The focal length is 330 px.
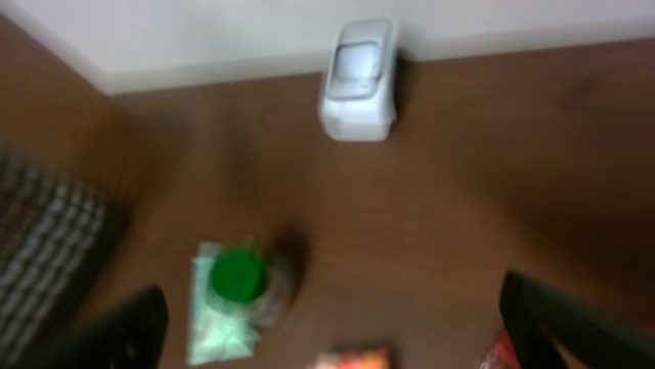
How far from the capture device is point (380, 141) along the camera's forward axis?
0.448 metres

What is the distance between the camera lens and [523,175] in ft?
1.163

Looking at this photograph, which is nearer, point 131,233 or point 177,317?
point 177,317

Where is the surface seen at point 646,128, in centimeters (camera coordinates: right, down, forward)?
(32.2, -5.4, 32.9)

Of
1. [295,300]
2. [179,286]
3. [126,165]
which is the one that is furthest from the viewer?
[126,165]

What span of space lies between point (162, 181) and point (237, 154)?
0.161m

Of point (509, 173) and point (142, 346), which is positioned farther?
point (509, 173)

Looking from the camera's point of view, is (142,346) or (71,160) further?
(71,160)

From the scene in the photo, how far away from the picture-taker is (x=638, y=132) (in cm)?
33.0

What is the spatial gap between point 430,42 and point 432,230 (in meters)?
0.283

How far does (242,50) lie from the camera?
63.3cm

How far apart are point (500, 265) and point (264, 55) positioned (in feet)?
1.725

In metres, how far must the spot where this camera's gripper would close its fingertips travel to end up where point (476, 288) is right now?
0.280

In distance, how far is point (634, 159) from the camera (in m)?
0.321

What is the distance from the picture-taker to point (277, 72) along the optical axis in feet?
1.999

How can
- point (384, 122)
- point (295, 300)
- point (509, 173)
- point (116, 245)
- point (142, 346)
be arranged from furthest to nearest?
point (116, 245), point (384, 122), point (295, 300), point (509, 173), point (142, 346)

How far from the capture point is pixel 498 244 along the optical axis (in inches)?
13.10

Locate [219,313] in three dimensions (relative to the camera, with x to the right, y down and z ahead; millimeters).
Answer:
(-126, 156, 398)

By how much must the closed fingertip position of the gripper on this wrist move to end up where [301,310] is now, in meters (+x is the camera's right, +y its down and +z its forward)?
(-0.026, 0.111, 0.287)

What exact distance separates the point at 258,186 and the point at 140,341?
1.377 ft

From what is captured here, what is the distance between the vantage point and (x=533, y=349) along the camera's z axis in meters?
0.082

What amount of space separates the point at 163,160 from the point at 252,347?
40.1cm

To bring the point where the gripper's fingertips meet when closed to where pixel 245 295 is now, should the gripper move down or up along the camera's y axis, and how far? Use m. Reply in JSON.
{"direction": "down", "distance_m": 0.075}

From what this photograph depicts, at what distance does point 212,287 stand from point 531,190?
34.7 cm

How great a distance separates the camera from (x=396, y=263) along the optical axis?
1.194 ft

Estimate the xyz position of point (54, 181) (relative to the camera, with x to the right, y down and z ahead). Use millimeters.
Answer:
(-384, -2, 468)

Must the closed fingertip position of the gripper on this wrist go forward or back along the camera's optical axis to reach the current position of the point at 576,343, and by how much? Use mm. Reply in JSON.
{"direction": "back", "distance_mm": 29}
